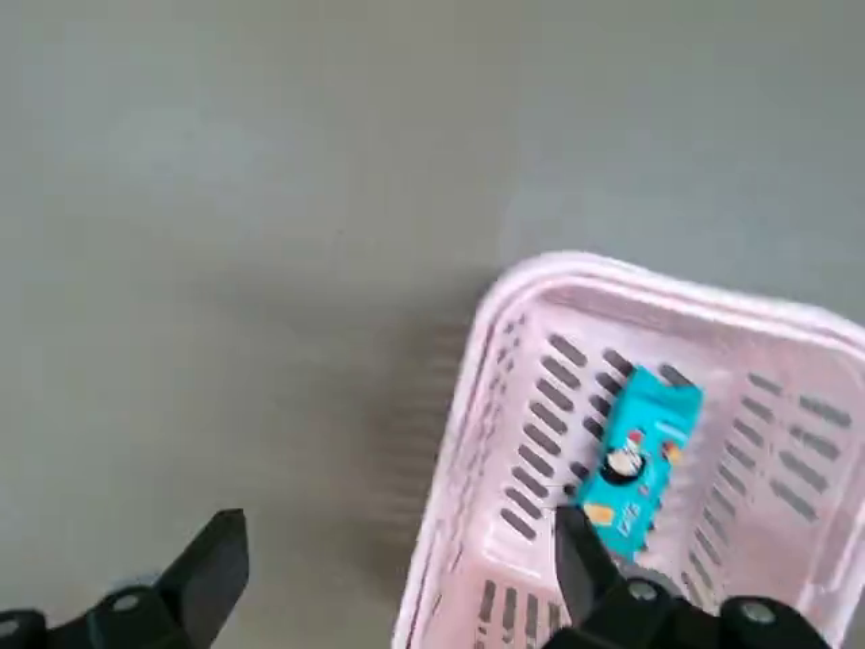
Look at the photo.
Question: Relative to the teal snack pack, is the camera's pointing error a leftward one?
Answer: Yes

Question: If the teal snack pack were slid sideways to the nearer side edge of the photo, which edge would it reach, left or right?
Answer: Right

